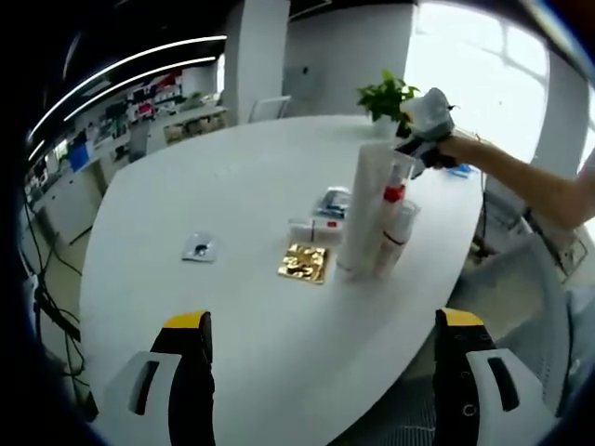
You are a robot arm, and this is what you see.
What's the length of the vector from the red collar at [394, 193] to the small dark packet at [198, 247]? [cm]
30.1 cm

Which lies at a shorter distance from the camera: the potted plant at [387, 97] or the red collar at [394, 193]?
the red collar

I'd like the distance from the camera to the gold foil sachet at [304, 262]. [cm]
28.3 cm

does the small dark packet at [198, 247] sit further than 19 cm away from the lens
yes

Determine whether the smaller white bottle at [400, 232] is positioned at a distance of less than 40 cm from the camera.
yes

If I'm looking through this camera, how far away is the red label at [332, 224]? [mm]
306 mm

